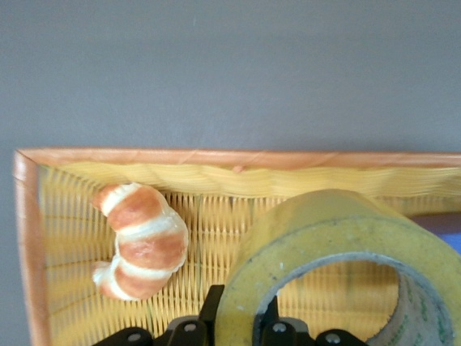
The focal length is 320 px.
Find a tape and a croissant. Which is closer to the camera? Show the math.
Tape: at (340, 235), depth ≈ 11.5 cm
Croissant: at (142, 239), depth ≈ 23.3 cm
Comparison: 11.5 < 23.3
Closer: tape
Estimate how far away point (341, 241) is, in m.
0.116
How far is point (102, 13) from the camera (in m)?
0.267
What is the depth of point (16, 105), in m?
0.281
